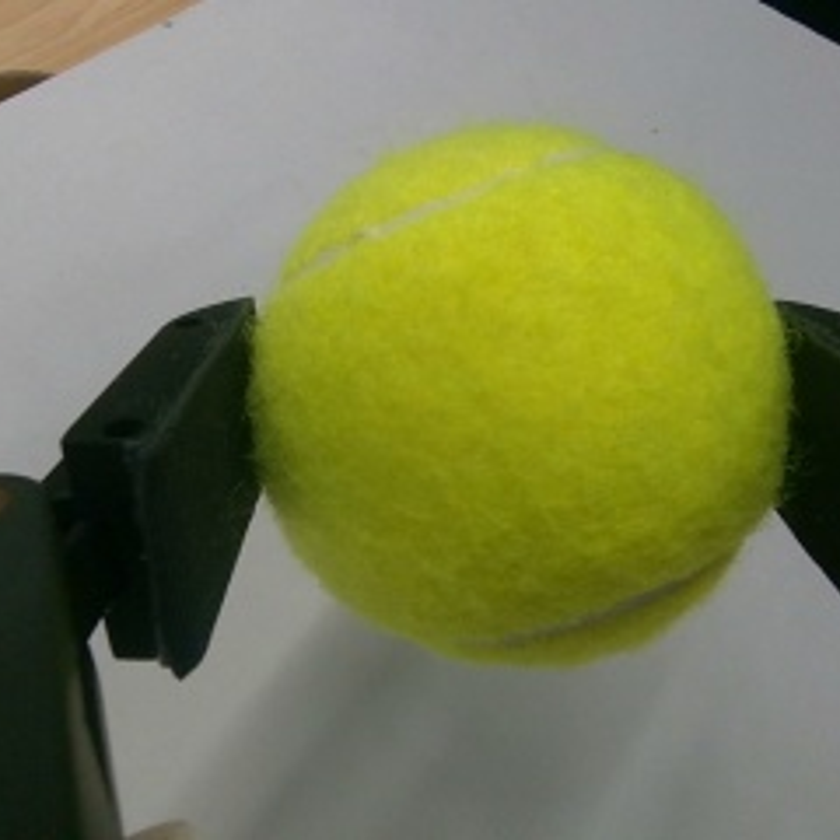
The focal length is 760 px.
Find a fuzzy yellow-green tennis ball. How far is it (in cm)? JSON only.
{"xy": [519, 376], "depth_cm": 8.1}
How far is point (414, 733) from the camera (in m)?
0.156
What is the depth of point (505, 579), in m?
0.086
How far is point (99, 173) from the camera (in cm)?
22.0
